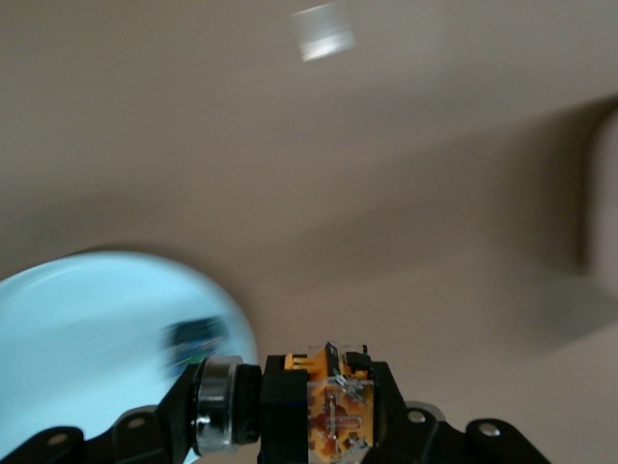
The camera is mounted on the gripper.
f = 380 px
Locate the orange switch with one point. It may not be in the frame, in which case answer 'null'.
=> (330, 416)
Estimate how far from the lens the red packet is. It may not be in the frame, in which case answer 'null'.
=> null
